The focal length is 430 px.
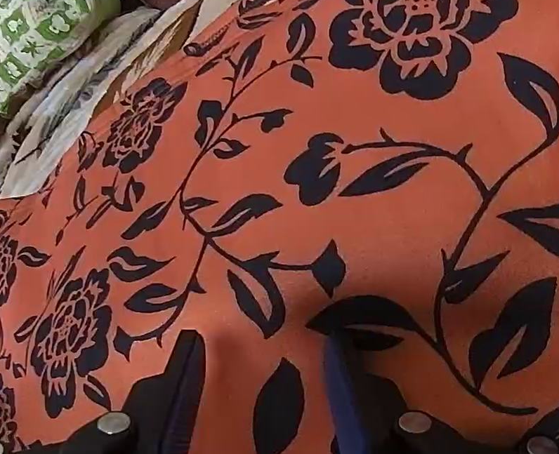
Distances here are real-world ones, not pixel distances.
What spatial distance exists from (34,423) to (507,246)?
0.743 ft

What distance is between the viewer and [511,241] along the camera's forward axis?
95 mm

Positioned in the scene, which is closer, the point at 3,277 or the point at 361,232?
the point at 361,232

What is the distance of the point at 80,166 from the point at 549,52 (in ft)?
0.956

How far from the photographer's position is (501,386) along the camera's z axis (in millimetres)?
86

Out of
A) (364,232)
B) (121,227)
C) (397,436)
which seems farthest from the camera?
(121,227)

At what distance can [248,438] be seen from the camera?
0.122 meters

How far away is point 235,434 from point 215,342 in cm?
3.2

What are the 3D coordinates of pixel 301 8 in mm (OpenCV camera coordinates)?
(12, -111, 200)

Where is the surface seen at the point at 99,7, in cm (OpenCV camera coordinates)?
(-20.5, -25.4, 42.1)

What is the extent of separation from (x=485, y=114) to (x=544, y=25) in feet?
0.126

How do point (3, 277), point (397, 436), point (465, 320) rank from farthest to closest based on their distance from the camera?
point (3, 277), point (465, 320), point (397, 436)

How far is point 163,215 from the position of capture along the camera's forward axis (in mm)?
194

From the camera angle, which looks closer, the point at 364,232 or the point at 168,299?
the point at 364,232

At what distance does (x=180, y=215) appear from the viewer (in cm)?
18.5

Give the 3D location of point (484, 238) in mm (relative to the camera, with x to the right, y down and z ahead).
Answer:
(51, 3, 99)

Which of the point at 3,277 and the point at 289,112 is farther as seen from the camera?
the point at 3,277

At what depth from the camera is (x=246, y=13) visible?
0.242 m

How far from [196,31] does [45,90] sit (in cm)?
24.6

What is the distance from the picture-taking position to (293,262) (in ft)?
0.445

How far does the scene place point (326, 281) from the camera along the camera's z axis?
0.410 feet

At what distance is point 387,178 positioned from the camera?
0.414ft

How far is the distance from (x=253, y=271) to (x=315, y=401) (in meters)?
0.049
